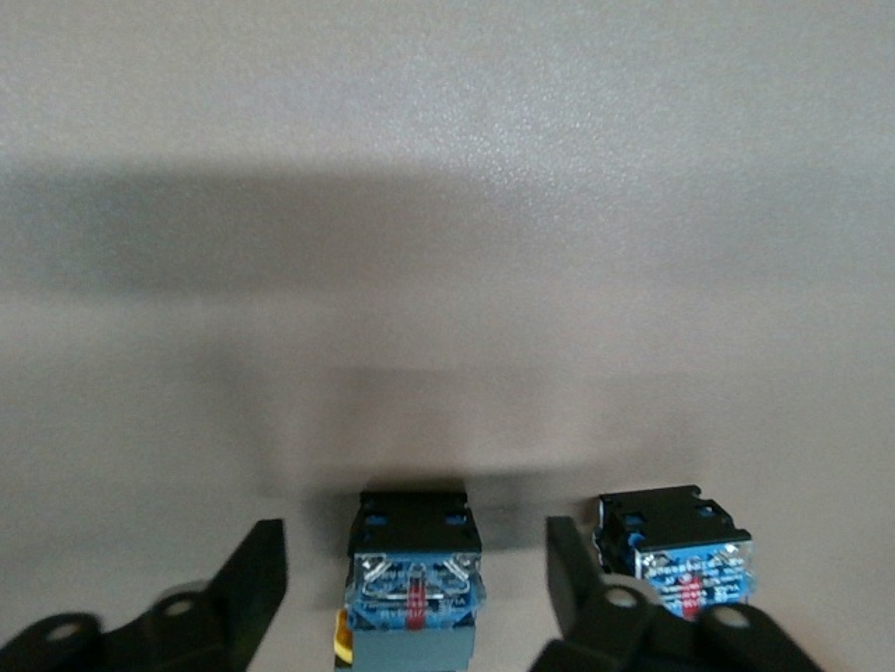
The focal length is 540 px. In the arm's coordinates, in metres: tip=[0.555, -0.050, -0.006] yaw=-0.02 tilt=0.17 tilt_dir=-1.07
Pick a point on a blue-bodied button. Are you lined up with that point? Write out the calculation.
Blue-bodied button: pixel (414, 583)
Spot straight below the gripper: (415, 535)
Error right in the picture: about -0.001 m
Error up in the picture: about 0.004 m
Picture right, in the arm's axes = (cos(yaw), sin(yaw)) = (cos(-0.02), sin(-0.02)) = (1.000, -0.020)
Picture up, in the arm's axes = (-sin(yaw), cos(yaw)) = (0.020, 1.000)
Move = error right * picture right + error up * picture up = -0.001 * (1.000, -0.020) + 0.004 * (0.020, 1.000) = (-0.001, 0.004) m
Target = tip + move = (0.555, -0.050) + (-0.001, 0.004) = (0.554, -0.046) m
Length of the move = sqrt((-0.001)^2 + 0.004^2) = 0.004 m
Lined up (within 0.02 m)? 0.004 < 0.02, so yes
